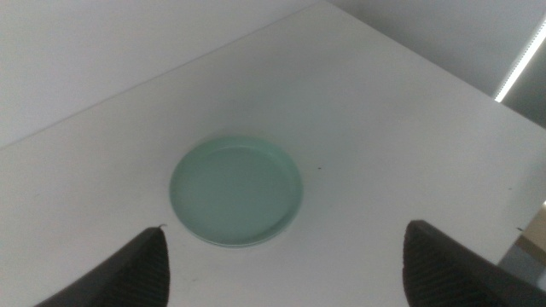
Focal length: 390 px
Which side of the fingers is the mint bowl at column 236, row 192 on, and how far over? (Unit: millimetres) 56 mm to the left
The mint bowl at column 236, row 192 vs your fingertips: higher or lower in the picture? higher
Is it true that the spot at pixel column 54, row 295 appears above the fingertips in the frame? no
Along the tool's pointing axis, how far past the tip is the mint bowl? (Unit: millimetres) roughly 394 mm
